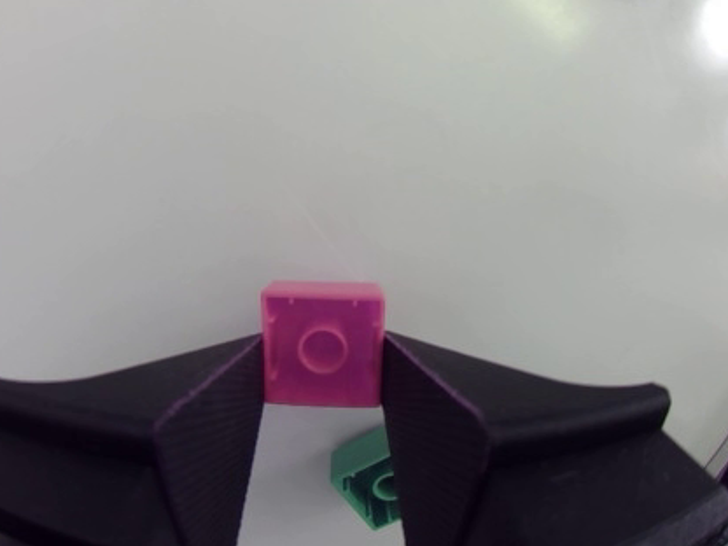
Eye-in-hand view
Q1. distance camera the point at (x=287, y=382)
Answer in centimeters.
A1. 9.8 cm or so.

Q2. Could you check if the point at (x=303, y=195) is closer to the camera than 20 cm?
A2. yes

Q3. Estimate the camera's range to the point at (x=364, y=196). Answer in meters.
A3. It's 0.132 m away.

